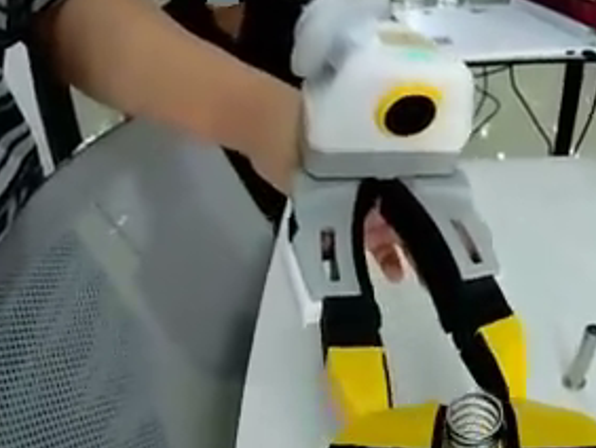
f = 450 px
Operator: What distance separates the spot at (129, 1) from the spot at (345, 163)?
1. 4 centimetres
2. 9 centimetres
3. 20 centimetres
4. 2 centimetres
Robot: 3
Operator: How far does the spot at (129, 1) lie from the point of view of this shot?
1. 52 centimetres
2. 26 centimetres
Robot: 2
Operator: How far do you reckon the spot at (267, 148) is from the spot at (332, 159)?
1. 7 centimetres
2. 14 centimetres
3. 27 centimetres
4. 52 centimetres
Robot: 1
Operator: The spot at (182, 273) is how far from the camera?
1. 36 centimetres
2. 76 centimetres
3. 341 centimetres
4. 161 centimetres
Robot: 1
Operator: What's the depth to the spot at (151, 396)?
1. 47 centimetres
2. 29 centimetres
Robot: 2
